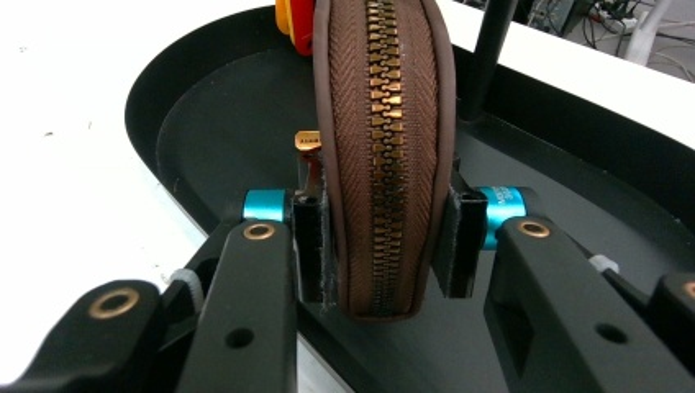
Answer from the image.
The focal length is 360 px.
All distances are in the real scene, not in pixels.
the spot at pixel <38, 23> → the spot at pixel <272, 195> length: 0.331 metres.
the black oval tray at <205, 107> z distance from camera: 0.209 metres.
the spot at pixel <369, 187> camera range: 0.080 metres.
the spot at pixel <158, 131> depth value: 0.195 metres.
